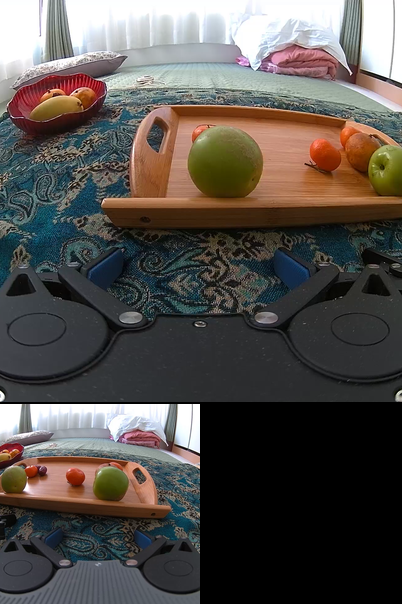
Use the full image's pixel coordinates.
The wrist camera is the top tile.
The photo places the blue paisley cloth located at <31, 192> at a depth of 20.9 cm.
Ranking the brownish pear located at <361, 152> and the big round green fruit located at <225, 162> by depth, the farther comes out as the brownish pear.
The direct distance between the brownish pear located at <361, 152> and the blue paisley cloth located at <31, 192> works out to 38.3 cm.
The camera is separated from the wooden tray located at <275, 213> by 16.3 cm.
